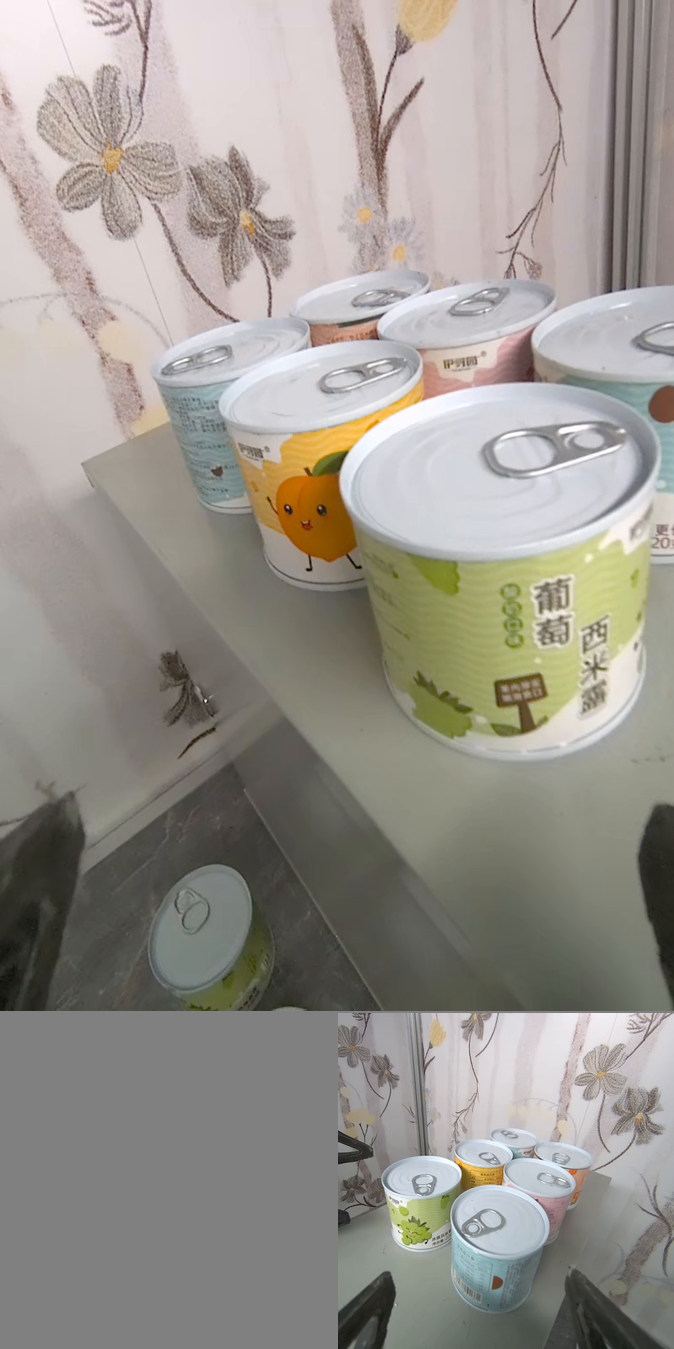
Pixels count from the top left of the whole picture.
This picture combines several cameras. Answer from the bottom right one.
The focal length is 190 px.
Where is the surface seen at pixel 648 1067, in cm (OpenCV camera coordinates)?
(25.5, -19.5, 38.0)

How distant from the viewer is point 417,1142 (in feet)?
2.609

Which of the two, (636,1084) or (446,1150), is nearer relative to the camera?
(636,1084)

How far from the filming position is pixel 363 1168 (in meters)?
0.645

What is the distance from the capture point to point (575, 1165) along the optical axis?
245 millimetres

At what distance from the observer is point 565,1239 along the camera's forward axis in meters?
0.227

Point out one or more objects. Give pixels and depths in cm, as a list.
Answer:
- light-blue can [496,1248]: 12.5 cm

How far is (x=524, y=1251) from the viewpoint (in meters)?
0.129

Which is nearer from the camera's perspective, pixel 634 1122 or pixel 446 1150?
pixel 634 1122

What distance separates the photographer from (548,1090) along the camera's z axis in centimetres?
48.3

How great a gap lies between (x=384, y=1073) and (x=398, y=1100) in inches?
3.69

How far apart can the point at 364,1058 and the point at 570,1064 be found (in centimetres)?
60.0

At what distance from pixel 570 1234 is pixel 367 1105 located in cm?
71.3

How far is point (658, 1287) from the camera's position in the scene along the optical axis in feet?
1.649

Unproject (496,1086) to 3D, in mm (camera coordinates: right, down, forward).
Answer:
(-30, -261, 550)

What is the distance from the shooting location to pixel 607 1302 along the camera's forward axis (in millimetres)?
80

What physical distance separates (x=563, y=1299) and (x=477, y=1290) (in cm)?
7.8

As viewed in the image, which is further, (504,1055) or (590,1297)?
(504,1055)
